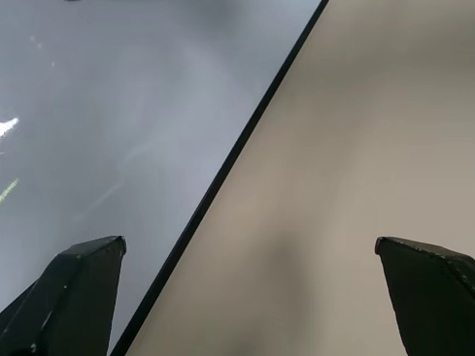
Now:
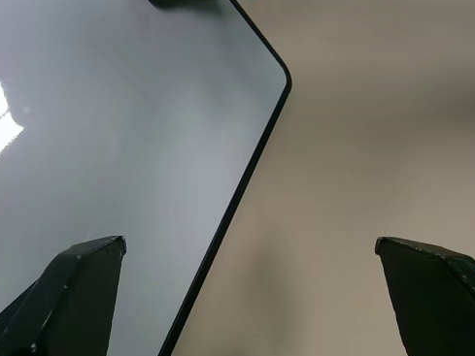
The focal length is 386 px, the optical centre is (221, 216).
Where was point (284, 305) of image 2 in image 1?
[307, 198]
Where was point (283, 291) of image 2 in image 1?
[307, 187]
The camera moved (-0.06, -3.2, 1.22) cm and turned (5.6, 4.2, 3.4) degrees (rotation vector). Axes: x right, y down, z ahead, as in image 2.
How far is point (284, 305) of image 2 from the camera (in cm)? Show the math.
Match in image 1: (307, 198)
Lens distortion: small
With the camera's turn undone = (307, 198) rotated by (-5.6, -4.2, -3.4) degrees = (278, 232)
Disparity in y = 232 - 305 = -73 px
Pixels from centre = 232 - 216 = 16 px
Depth = (focal length · move down - pixels from centre · move ahead) / disparity = (386 · (-3.2) - 16 · 1.22) / (-73) = (-1235.2 - 19.52) / (-73) = -1254.72 / (-73) = 17.2 cm
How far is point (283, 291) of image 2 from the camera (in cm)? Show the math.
Match in image 1: (307, 187)
Lens distortion: small
With the camera's turn undone = (307, 187) rotated by (-5.6, -4.2, -3.4) degrees = (277, 221)
Disparity in y = 221 - 291 = -70 px
Pixels from centre = 221 - 216 = 5 px
Depth = (focal length · move down - pixels from centre · move ahead) / disparity = (386 · (-3.2) - 5 · 1.22) / (-70) = (-1235.2 - 6.1) / (-70) = -1241.3 / (-70) = 17.7 cm
